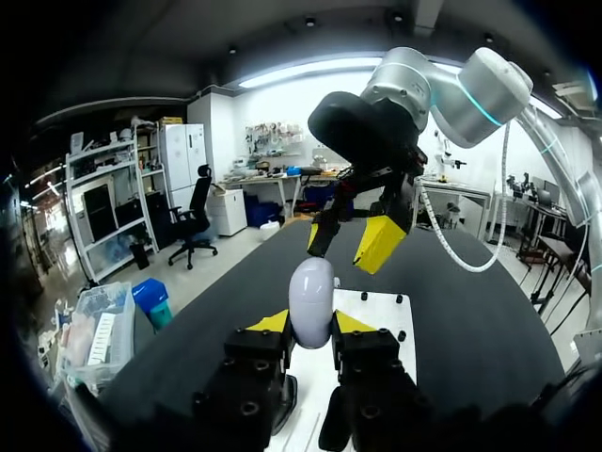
depth reading for the point at column 236, row 185:
10.7 feet
depth reading for the point at column 433, row 179:
6.9 feet
depth reading for the point at column 372, row 260:
0.4 feet
depth reading for the point at column 153, row 230:
7.4 feet
depth reading for the point at column 416, row 135:
0.6 feet
depth reading for the point at column 403, row 228:
0.4 feet
estimated depth of the point at column 169, row 128:
6.9 feet
real distance the point at column 403, row 228 to the point at column 372, row 260:
0.1 feet
